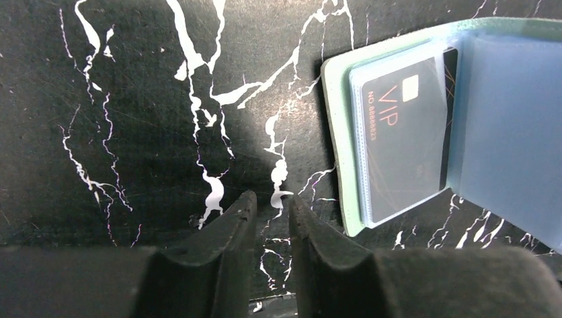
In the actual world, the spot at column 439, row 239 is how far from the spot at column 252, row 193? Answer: 16.0 cm
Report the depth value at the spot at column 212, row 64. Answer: 11.8 cm
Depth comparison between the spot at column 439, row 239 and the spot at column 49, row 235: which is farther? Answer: the spot at column 439, row 239
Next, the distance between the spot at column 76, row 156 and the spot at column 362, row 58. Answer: 13.0 cm
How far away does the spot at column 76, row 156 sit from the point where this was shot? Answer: 11.6 cm
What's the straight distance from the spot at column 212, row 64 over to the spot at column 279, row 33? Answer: 3.1 cm
